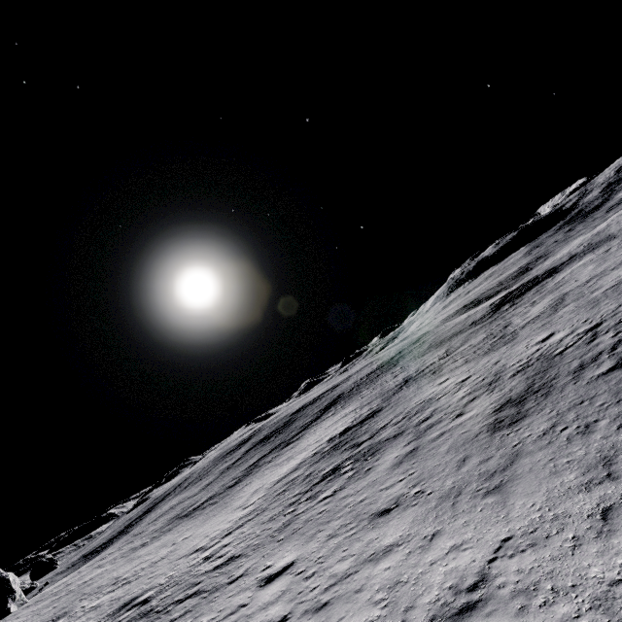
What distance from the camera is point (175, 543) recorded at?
27562mm

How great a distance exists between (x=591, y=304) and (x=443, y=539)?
1973cm

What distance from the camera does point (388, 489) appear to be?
1334 centimetres

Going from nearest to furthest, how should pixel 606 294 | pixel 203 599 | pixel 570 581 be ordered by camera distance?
pixel 570 581 < pixel 203 599 < pixel 606 294

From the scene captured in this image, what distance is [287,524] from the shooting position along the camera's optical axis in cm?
1628

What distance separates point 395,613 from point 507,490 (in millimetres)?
4507

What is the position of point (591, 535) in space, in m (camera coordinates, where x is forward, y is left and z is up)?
(6.05, -5.45, -4.37)

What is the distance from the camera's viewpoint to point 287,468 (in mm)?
30000

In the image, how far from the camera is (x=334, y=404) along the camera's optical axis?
48.4 meters

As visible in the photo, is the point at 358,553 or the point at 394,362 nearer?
the point at 358,553

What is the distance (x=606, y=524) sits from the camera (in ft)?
20.0

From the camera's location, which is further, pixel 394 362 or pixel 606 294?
pixel 394 362

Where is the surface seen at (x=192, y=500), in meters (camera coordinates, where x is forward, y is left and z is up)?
(45.12, 17.13, -27.43)

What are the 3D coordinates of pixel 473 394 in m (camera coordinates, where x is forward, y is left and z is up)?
(18.36, -9.61, -4.91)

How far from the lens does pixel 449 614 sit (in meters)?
6.09

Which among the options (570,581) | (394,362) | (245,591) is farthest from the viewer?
(394,362)

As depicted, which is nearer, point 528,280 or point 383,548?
point 383,548

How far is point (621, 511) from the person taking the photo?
20.3 feet

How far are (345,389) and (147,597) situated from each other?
133 ft

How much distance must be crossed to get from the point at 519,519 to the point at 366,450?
1369cm

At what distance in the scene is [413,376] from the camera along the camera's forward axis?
111ft

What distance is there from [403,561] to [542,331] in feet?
62.6

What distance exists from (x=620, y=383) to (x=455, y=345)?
25.3 m
